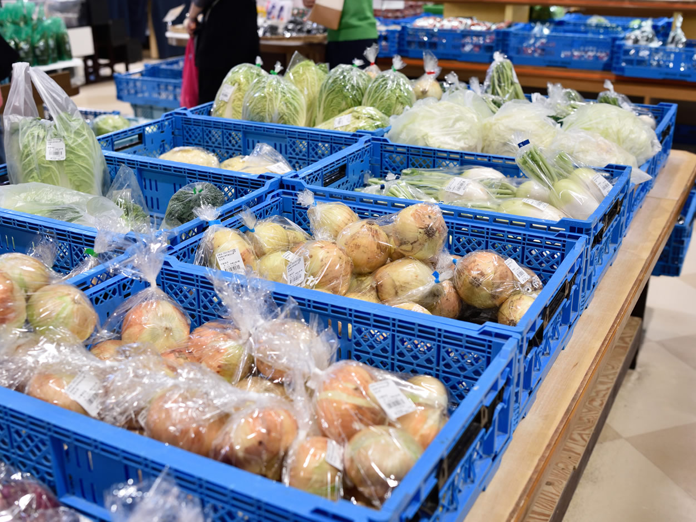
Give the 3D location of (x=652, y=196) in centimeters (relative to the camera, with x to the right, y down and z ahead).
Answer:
(111, -24, 248)

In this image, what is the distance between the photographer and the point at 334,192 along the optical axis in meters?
1.81

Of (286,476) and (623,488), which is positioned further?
(623,488)

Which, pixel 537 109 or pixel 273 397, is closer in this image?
pixel 273 397

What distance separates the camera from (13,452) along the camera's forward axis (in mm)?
985

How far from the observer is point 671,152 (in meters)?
3.09

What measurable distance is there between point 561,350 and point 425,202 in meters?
0.46

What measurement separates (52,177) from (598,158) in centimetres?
167

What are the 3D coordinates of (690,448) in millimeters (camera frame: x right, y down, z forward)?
(1239, 678, 2466)

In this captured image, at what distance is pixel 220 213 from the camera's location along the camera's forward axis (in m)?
1.65

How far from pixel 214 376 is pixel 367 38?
3454mm

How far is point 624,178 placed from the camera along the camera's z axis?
1.86m

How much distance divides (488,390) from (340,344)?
0.35 metres

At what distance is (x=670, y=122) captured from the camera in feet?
9.13

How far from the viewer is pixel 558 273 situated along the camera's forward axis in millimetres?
1320

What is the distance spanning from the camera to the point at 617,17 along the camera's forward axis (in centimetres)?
585

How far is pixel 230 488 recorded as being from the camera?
2.68ft

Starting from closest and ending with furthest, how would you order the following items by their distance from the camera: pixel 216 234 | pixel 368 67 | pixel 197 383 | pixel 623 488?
pixel 197 383 < pixel 216 234 < pixel 623 488 < pixel 368 67

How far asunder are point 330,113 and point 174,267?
4.98 feet

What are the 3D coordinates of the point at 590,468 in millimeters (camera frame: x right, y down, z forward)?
(849, 728, 2382)

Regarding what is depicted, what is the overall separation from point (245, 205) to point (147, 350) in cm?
69

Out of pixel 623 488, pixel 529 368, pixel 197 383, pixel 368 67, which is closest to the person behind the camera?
pixel 197 383

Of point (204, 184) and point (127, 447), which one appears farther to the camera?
point (204, 184)
